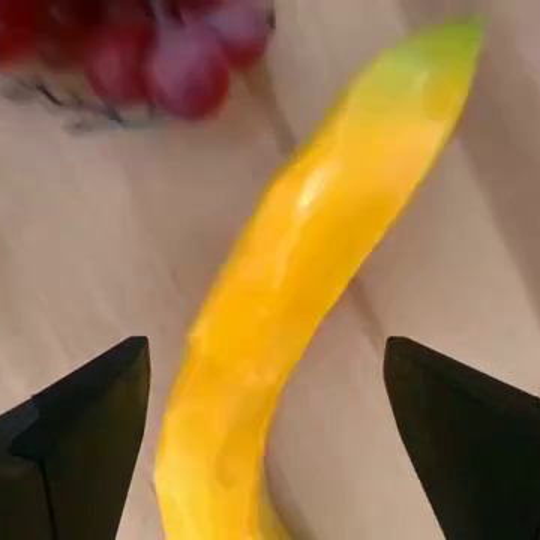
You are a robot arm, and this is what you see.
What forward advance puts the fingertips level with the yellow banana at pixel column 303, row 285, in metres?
0.013 metres
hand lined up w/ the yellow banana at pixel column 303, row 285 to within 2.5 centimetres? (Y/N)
Y
